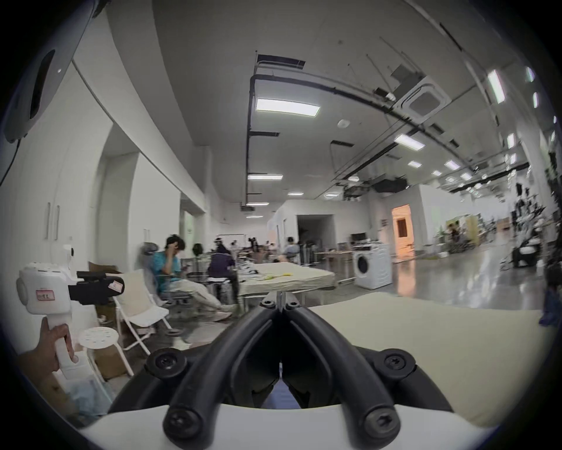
Q1. Of the point at (282, 122) and the point at (171, 200), which has the smaller depth?
A1. The point at (282, 122) and the point at (171, 200) differ in depth, and the closer of them is the point at (171, 200).

Q2. Of the point at (157, 329) and the point at (163, 241), which has the smaller depth?
A2. The point at (157, 329) and the point at (163, 241) differ in depth, and the closer of them is the point at (157, 329).

Q3. Of the point at (226, 104) and the point at (310, 146), which has the smaller depth?
A3. The point at (226, 104) and the point at (310, 146) differ in depth, and the closer of them is the point at (226, 104).

Q4. is the point at (155, 254) closer than 10 ft to the camera
Return a boolean.
A4. true

